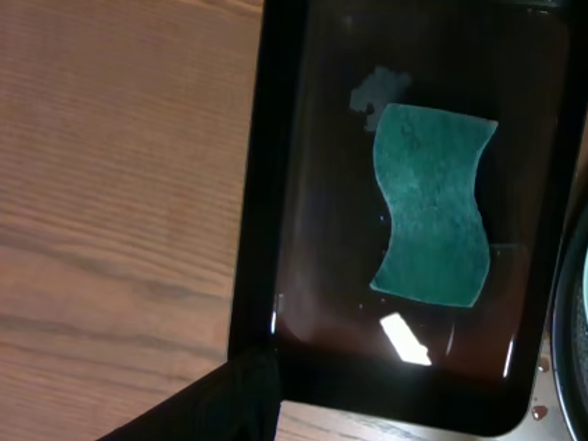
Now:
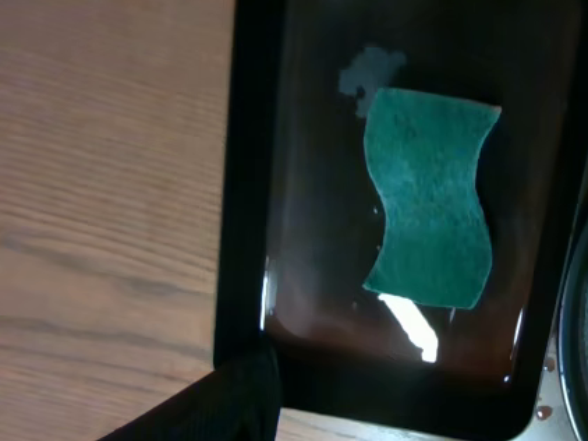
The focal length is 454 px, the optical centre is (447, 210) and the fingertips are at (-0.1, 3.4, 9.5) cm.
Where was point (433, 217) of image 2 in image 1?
[436, 221]
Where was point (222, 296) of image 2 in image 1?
[237, 297]
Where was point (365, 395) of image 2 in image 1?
[366, 391]
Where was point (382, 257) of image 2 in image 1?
[388, 259]
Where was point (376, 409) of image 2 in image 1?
[377, 404]
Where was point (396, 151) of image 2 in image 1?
[402, 160]
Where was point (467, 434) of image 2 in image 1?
[465, 428]
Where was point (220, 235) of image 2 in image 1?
[239, 239]
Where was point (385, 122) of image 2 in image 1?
[393, 133]
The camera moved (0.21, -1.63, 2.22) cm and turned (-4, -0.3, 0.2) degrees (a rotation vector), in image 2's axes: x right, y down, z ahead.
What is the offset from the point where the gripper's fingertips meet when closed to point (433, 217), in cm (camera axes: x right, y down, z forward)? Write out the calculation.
Match in image 1: (436, 221)
Lens distortion: small
With the camera's turn undone = (436, 221) rotated by (4, 0.3, -0.2) degrees = (438, 189)
Disparity in y = 189 - 217 = -28 px
Pixels from centre = 189 - 210 = -21 px
Depth = (focal length * move down - pixels from centre * move ahead) / disparity = (454 * (-1.63) - (-21) * 2.22) / (-28) = (-740.02 - (-46.62)) / (-28) = -693.4 / (-28) = 24.8 cm
Right of the camera = (x - centre x) * depth / focal length = (433 - 447) * 24.8 / 454 = -0.8 cm
Down from the camera = (y - centre y) * depth / focal length = (217 - 210) * 24.8 / 454 = 0.4 cm
From the fingertips = (right, down, depth) - fingertips = (-0.8, 0.4, 24.8) - (-0.1, 3.4, 9.5) = (-0.7, -3.0, 15.3) cm
Between the fingers? no
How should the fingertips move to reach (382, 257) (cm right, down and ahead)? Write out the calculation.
Match in image 1: (388, 259)
Lens distortion: small
With the camera's turn undone = (388, 259) rotated by (4, 0.3, -0.2) degrees = (391, 227)
Disparity in y = 227 - 257 = -30 px
Pixels from centre = 227 - 210 = 17 px
Depth = (focal length * move down - pixels from centre * move ahead) / disparity = (454 * (-1.63) - 17 * 2.22) / (-30) = (-740.02 - 37.74) / (-30) = -777.76 / (-30) = 25.9 cm
Right of the camera = (x - centre x) * depth / focal length = (382 - 447) * 25.9 / 454 = -3.7 cm
Down from the camera = (y - centre y) * depth / focal length = (257 - 210) * 25.9 / 454 = 2.7 cm
From the fingertips = (right, down, depth) - fingertips = (-3.7, 2.7, 25.9) - (-0.1, 3.4, 9.5) = (-3.6, -0.7, 16.4) cm
Between the fingers? no
